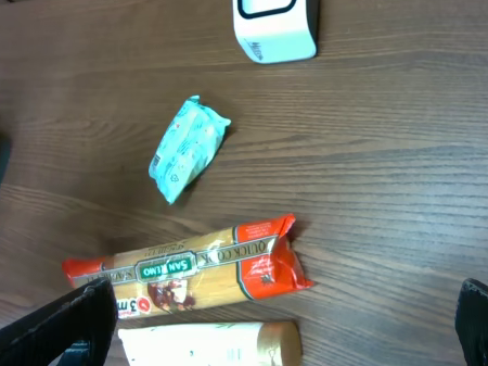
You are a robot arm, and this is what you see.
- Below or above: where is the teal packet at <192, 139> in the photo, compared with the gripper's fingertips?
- above
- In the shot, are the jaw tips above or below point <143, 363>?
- above
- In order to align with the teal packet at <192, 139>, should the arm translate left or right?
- left
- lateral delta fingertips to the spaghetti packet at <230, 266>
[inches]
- left: 2.2in
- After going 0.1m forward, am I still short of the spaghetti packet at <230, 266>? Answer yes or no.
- yes
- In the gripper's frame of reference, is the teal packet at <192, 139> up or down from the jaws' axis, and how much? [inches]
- down: 3.0in
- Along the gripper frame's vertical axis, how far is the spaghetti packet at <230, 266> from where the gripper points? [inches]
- down: 6.6in
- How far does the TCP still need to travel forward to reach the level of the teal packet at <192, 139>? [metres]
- 0.339m
